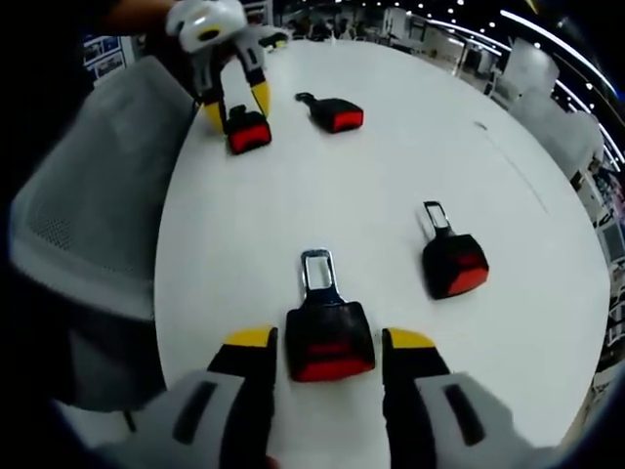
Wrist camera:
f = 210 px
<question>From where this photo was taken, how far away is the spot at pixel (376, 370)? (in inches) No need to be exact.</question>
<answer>approximately 5in</answer>
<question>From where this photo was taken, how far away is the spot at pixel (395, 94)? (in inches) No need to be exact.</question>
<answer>approximately 13in</answer>
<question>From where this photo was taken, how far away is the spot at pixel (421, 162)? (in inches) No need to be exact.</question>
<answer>approximately 9in</answer>
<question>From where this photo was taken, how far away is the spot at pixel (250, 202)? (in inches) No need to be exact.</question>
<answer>approximately 7in</answer>
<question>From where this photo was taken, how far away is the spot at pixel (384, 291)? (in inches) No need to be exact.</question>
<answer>approximately 6in</answer>
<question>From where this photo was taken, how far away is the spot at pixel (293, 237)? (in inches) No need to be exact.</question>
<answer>approximately 7in</answer>
